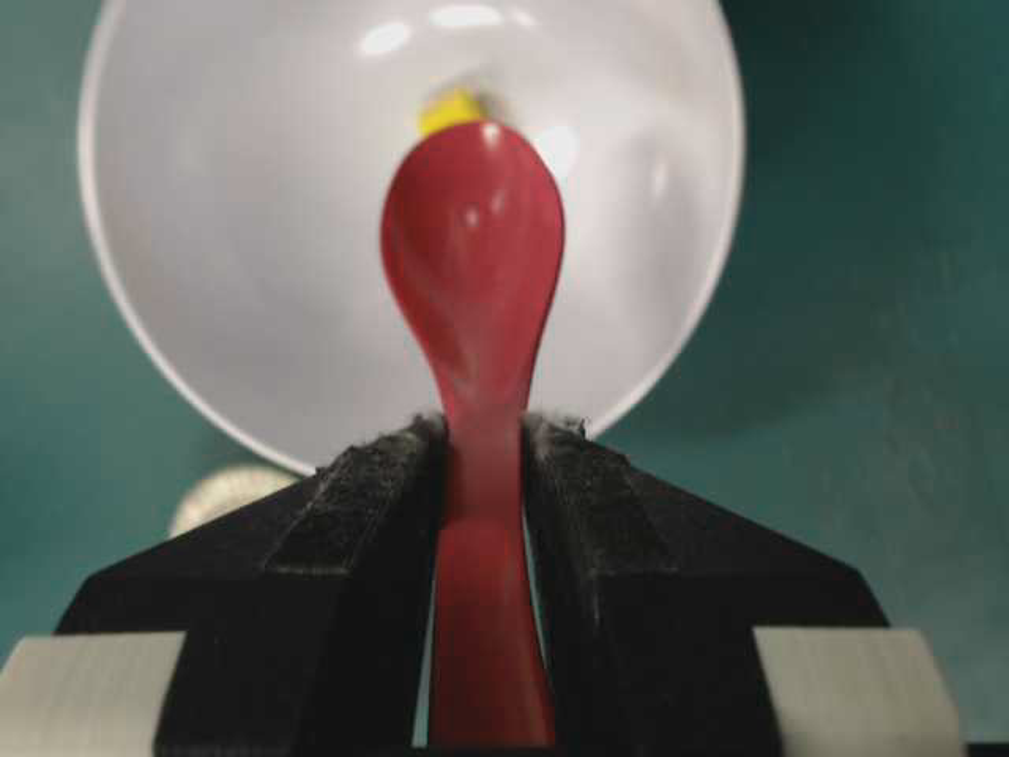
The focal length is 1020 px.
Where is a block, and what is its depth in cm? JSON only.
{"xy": [448, 109], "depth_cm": 25.4}
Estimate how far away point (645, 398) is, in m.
0.289
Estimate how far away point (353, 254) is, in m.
0.269
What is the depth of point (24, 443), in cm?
34.6
